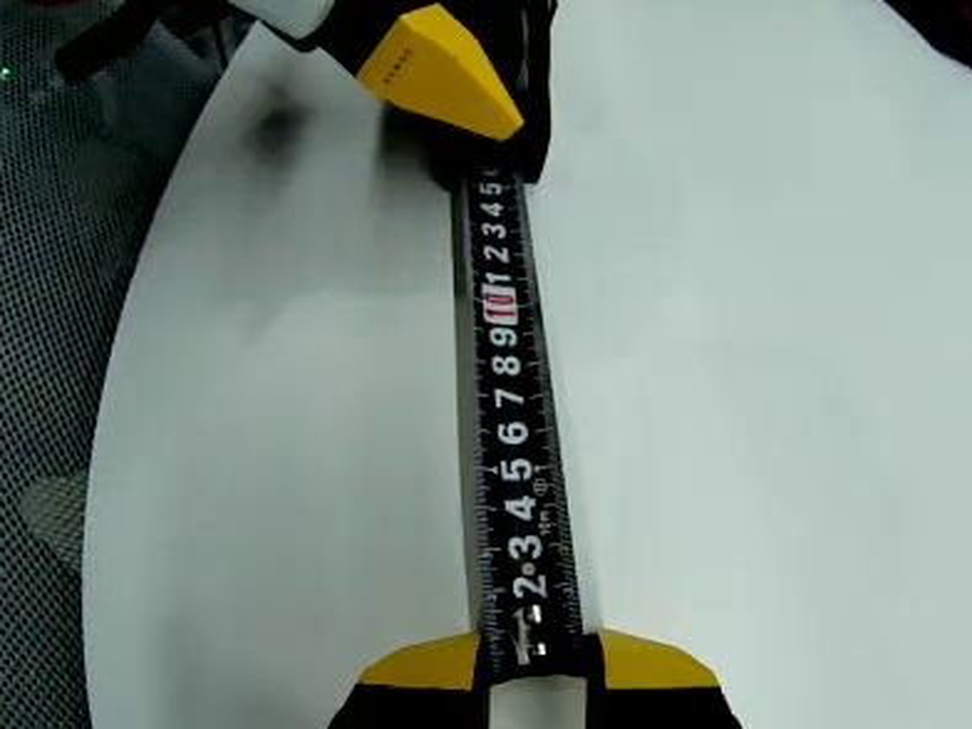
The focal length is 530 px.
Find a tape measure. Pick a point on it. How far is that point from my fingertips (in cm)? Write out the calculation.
Where the fingertips would meet: at (552, 612), depth ≈ 12.5 cm
Tape measure: at (529, 611), depth ≈ 10.8 cm
Forward = object depth - fingertip depth = 10.8 - 12.5 = -1.7 cm
Right of the fingertips ≈ -0.6 cm
Down from the fingertips ≈ -0.9 cm
Straight-line distance = sqrt(forward^2 + right^2 + down^2) = sqrt((-1.7)^2 + (-0.6)^2 + (-0.9)^2) = 2.0 cm
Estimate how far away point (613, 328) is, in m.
0.161
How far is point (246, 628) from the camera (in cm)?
12.3
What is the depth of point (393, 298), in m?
0.165
